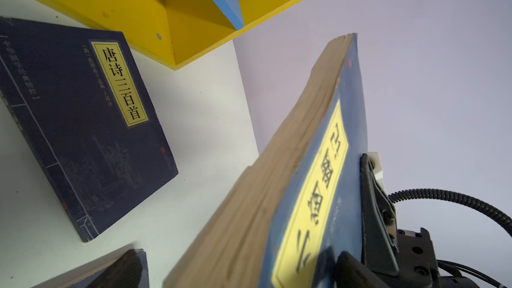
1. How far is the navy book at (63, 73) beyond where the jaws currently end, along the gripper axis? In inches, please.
5.6 inches or so.
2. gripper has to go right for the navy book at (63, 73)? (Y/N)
N
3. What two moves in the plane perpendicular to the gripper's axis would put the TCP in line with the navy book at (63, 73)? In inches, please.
It's 6.7 inches to the left and 2.3 inches up.
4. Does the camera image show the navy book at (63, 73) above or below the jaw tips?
The navy book at (63, 73) appears above the jaw tips in the camera image.
